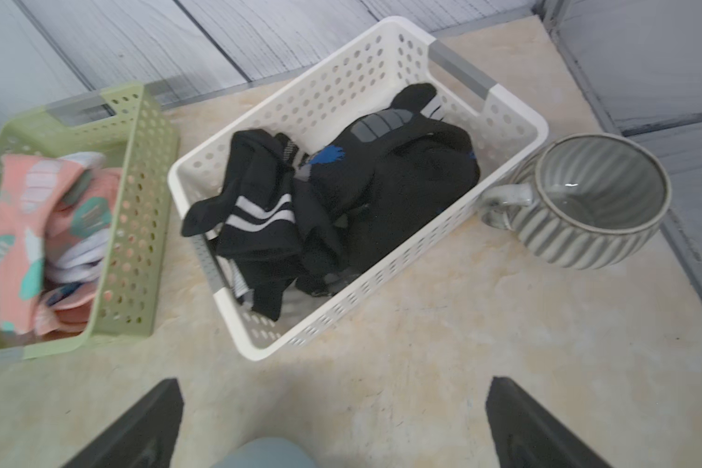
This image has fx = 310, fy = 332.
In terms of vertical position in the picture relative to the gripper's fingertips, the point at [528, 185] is further up.
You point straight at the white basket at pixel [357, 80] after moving 0.021 metres right and 0.045 metres up.
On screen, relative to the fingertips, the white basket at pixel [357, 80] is higher.
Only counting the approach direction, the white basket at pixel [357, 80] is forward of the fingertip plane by 0.343 metres.
